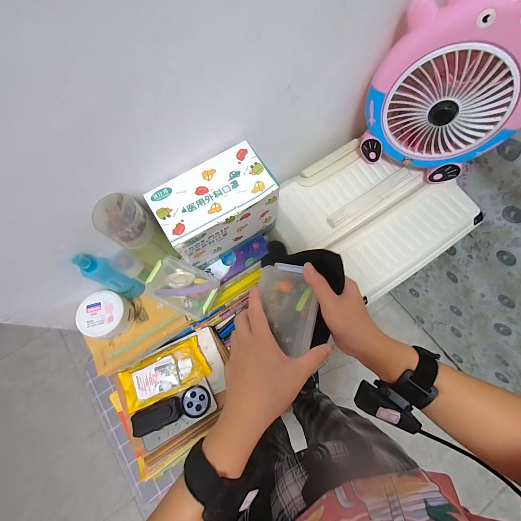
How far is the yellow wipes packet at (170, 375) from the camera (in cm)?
60.4
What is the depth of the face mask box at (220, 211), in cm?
47.1
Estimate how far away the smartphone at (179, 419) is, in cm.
58.7
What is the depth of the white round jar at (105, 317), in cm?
55.5
